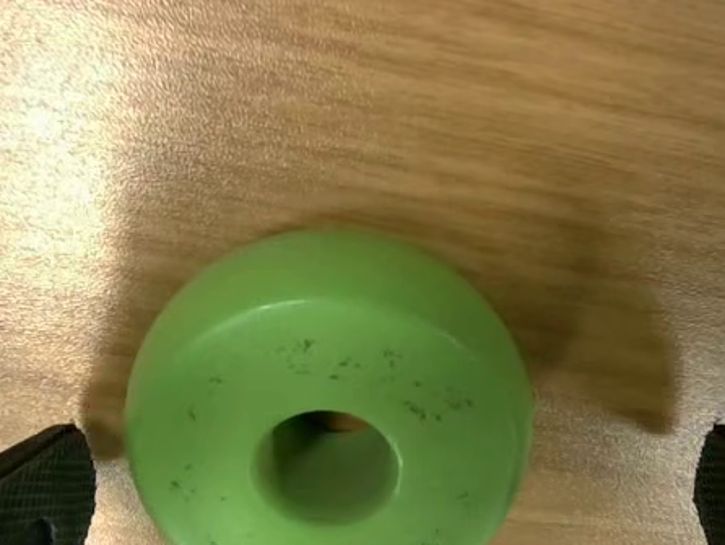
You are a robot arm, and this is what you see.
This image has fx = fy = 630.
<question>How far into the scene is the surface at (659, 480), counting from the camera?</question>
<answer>0.106 meters from the camera.</answer>
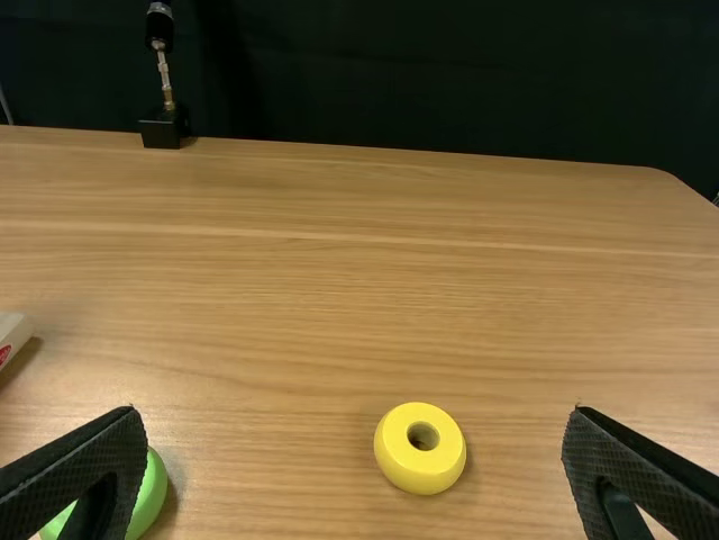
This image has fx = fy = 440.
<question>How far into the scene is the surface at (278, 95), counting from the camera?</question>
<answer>0.675 meters from the camera.</answer>
